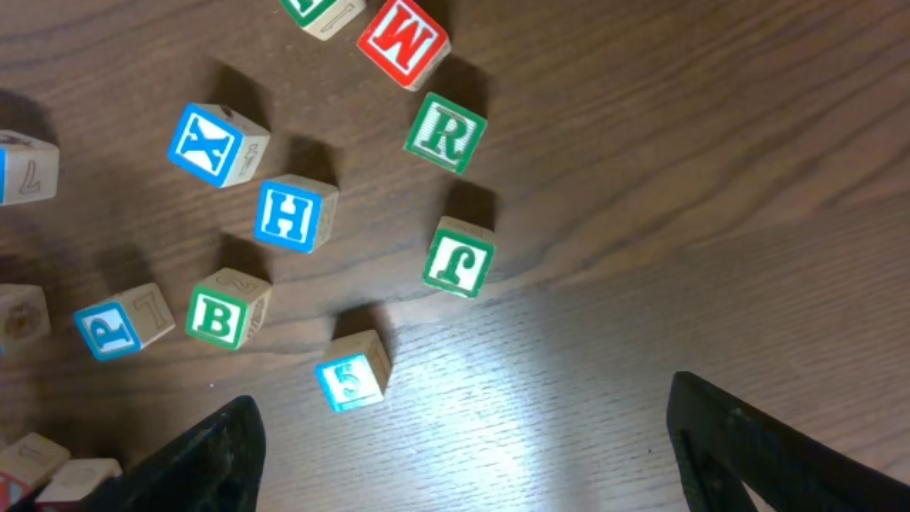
- width of the green block seen at (x=447, y=132) (cm): 3.0
- the cube seen at (x=356, y=367) z-depth (cm): 24.5
- the cube seen at (x=356, y=367) grip opening (cm): 4.0
- real distance the cube seen at (x=356, y=367) to the green block seen at (x=447, y=132) (cm): 13.0
